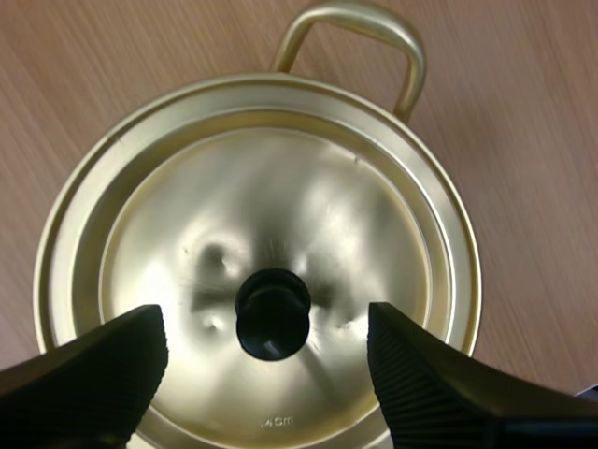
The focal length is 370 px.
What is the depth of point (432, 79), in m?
0.208
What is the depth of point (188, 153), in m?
0.145
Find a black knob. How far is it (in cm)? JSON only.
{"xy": [273, 304], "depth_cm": 12.2}
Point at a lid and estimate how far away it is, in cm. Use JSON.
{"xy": [275, 173], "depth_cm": 14.7}
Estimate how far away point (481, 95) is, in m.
0.211
